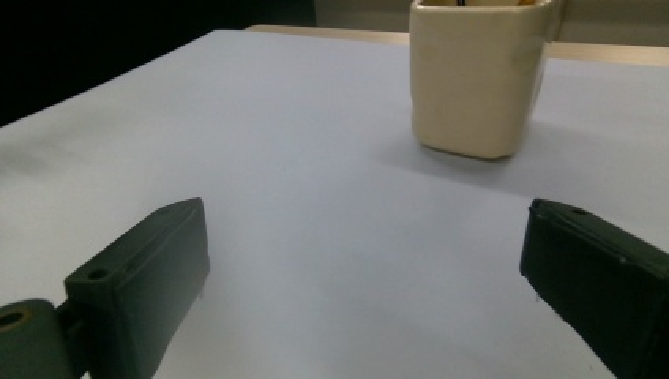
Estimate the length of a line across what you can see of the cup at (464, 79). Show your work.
Physical size ≈ 8.3 cm
Opposite edges: (411, 79), (540, 79)
Size in the image = 540 - 411 = 129 px
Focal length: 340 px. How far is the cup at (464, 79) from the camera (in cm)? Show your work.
Depth = focal length · physical size / size in the image = 340 · 8.3 / 129 = 21.9 cm
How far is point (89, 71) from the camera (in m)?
0.835
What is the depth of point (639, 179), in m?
0.224
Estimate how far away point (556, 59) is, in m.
0.367
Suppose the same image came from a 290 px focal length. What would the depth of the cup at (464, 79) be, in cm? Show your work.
Depth = focal length · physical size / size in the image = 290 · 8.3 / 129 = 18.7 cm
